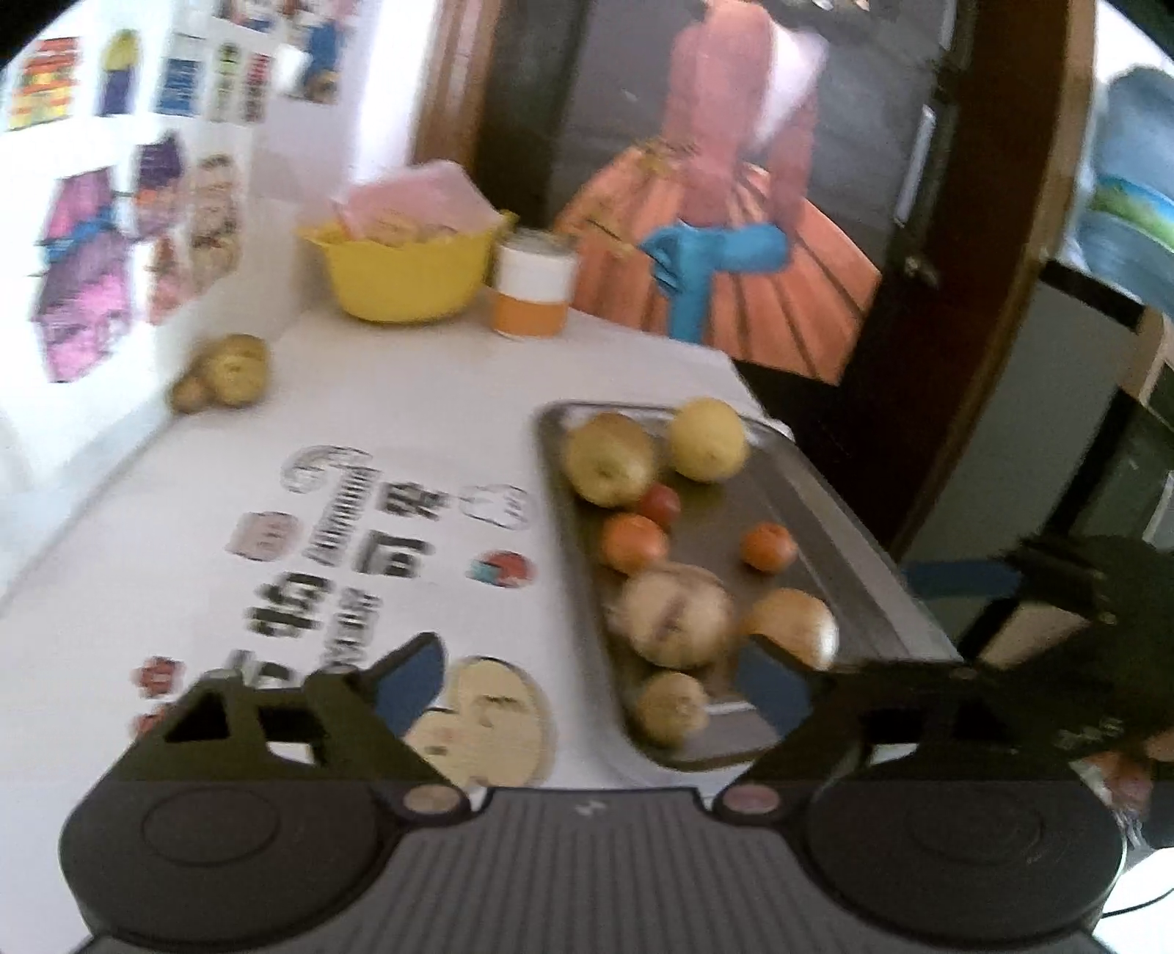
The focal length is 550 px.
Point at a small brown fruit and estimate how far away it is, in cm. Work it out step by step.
Location: (670, 707)
Edges: (642, 737), (698, 681)
Size in pixels = √((698 − 642)² + (737 − 681)²) = 79 px
Real size ≈ 3.1 cm
Distance = focal length × real size / size in pixels = 550 × 3.1 / 79 = 21.6 cm
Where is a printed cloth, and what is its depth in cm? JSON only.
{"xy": [221, 514], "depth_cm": 24.9}
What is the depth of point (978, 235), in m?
0.69
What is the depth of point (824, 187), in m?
0.74
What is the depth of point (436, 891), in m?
0.04
